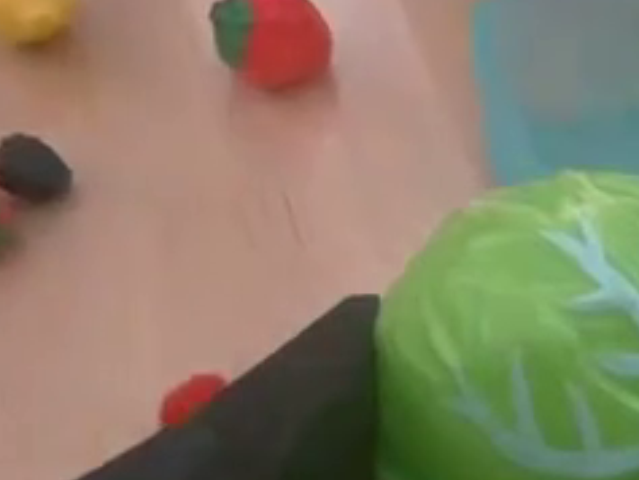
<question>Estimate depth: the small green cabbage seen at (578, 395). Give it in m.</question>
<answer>0.081 m</answer>
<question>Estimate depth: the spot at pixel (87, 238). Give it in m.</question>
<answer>0.346 m</answer>
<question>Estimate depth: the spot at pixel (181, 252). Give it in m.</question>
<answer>0.338 m</answer>
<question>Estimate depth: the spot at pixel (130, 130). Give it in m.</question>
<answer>0.375 m</answer>
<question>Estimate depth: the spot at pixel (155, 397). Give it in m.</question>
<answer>0.305 m</answer>
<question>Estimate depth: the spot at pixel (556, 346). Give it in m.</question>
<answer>0.082 m</answer>
